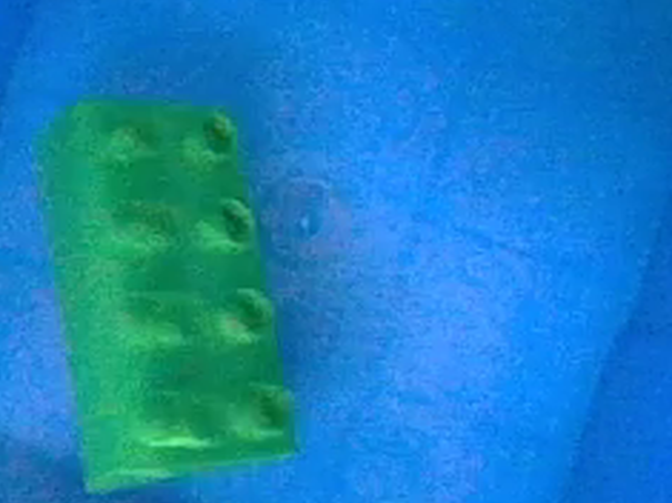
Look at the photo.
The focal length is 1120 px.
Query: Is the green brick at (170, 298) more than 2.3 inches in width?
[a] No
[b] Yes
Result: a
Query: Which direction must the green brick at (170, 298) be moved, horizontally, to be centred in the photograph?
[a] left
[b] right
Result: b
